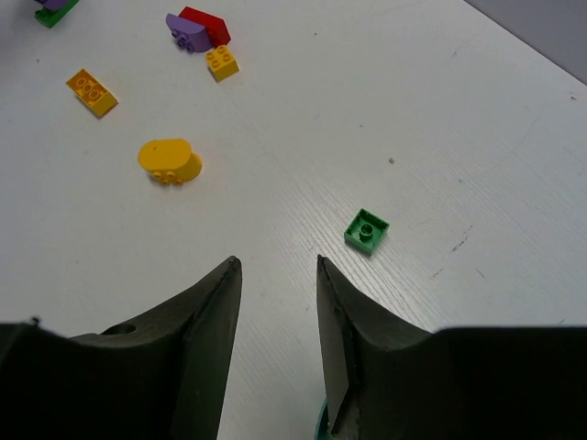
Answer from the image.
1. One statement says the purple brick at (190, 36) is right of the image centre; another says it is left. Which should be accepted, the first or the second?
the second
2. Judged from the camera's view, is the sentence 'the small green brick at (365, 233) is not on the gripper's left' true or false?
true
3. If a plate must go to the right of both the purple brick at (190, 36) and the small green brick at (365, 233) in the image, which one must it go beside, the purple brick at (190, 36) or the small green brick at (365, 233)?
the small green brick
4. After turning the picture upside down, would the small green brick at (365, 233) end up nearer the bottom edge than the purple brick at (190, 36)?
no
